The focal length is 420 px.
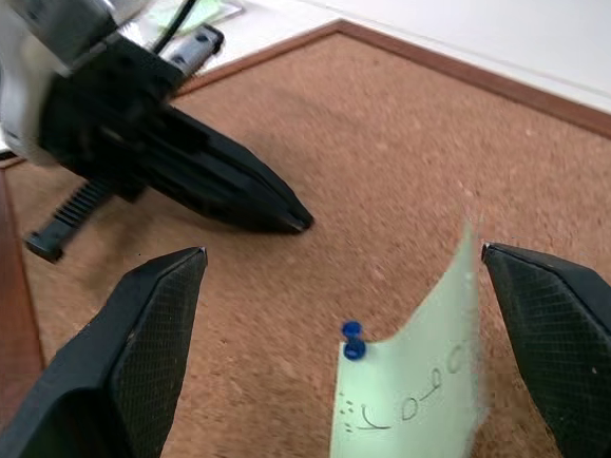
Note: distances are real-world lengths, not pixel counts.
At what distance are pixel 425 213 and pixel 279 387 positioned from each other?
0.096 meters

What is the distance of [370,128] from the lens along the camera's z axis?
0.758 feet

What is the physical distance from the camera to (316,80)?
27.9cm

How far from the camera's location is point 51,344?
15.5 cm

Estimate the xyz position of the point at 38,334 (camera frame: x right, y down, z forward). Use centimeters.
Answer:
(-10.3, 4.1, 15.9)

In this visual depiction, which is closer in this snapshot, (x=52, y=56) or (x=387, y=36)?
(x=52, y=56)

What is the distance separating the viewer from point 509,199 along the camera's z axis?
179 millimetres

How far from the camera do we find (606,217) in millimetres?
166

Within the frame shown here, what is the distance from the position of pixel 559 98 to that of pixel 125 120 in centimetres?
22.3

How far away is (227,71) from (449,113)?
0.164 meters

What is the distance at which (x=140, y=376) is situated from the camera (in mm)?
65

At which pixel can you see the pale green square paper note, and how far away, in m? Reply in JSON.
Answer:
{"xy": [421, 401], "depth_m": 0.121}

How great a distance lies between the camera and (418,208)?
182 millimetres

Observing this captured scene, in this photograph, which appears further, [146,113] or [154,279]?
[146,113]

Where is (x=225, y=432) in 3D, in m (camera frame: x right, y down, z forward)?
(-0.024, 0.062, 0.126)

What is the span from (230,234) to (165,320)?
0.109 m

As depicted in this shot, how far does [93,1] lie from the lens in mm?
104

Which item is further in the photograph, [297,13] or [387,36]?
[297,13]
